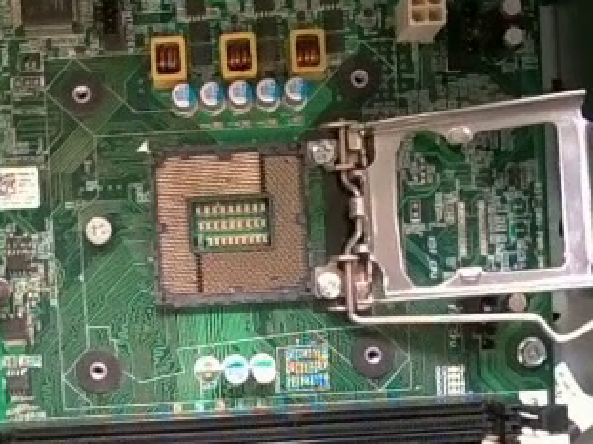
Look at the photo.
The green motherboard at pixel x=77, y=311, when compared with the square processor socket in the photo, sits on the left.
In image terms, the vertical direction the square processor socket must move to reach the green motherboard at pixel x=77, y=311 is down.
